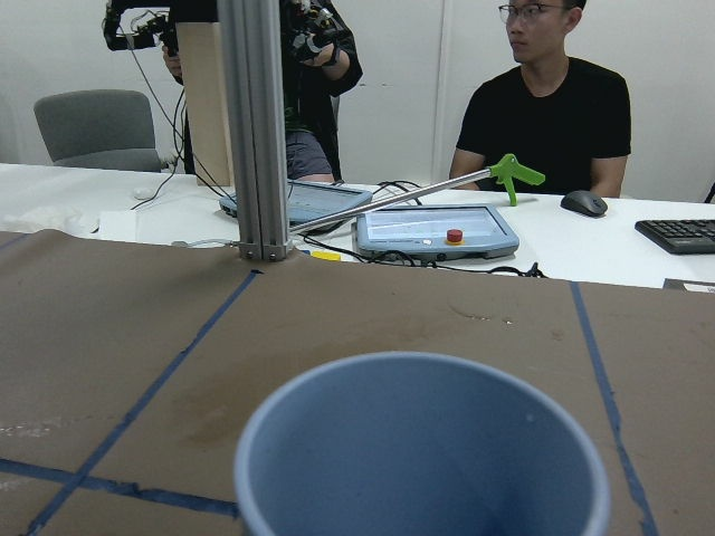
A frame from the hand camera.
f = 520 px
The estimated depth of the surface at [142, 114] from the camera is 7.4 ft.
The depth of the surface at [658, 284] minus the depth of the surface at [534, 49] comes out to -1.7 ft.
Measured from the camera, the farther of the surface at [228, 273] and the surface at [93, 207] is the surface at [93, 207].
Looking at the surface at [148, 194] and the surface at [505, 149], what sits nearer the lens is the surface at [148, 194].
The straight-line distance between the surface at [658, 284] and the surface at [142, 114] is 7.0 ft.
